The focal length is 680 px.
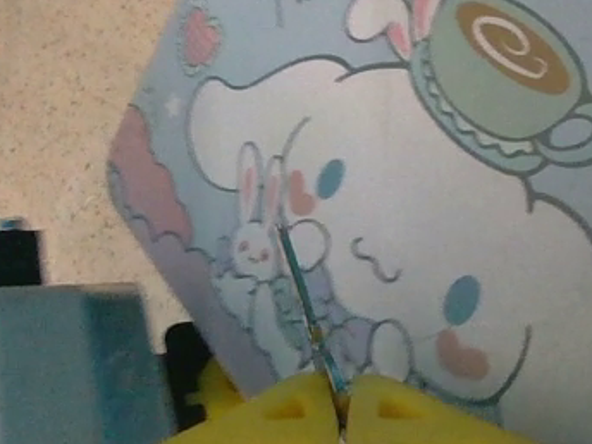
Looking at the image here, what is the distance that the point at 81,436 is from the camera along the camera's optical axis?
95 mm

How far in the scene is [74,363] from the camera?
0.10 m

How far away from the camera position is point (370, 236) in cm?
11.3

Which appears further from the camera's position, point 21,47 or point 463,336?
point 21,47

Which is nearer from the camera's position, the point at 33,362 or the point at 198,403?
the point at 33,362

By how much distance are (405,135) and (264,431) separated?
0.05 meters

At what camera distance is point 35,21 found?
1.339 ft

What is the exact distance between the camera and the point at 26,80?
408 mm

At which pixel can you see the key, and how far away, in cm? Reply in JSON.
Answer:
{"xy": [307, 319], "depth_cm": 12.0}

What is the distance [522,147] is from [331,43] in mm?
46

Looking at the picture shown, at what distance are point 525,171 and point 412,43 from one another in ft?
0.10

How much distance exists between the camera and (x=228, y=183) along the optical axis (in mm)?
142

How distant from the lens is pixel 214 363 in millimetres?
153

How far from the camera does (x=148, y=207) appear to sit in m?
0.16

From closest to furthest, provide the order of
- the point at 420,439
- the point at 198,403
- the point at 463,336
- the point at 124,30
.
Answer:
the point at 420,439
the point at 463,336
the point at 198,403
the point at 124,30

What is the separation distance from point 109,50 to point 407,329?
28.1cm

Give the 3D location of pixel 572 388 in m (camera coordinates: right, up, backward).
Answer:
(0.035, -0.021, -0.084)

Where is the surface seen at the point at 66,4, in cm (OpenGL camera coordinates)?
(-13.1, 12.5, -38.2)
